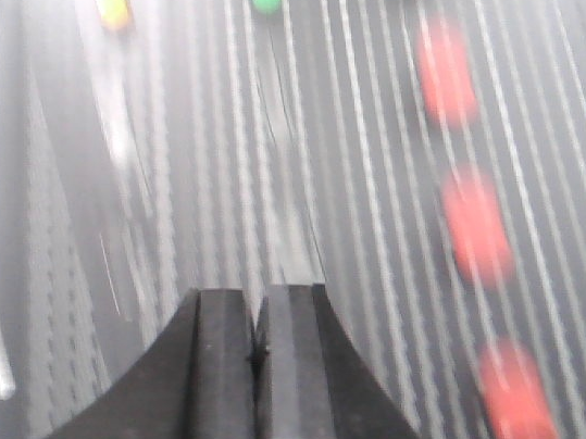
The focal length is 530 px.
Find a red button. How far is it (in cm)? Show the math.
Location: (444, 71)
Endpoints: (433, 21), (455, 127)
Size in pixels = sqrt((455 - 433)**2 + (127 - 21)**2) = 108 px
Real size ~ 8.5 cm
Depth = focal length * real size / size in pixels = 530 * 8.5 / 108 = 41.7 cm
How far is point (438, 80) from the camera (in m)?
0.419
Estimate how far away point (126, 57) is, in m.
0.401
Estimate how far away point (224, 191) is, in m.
0.381
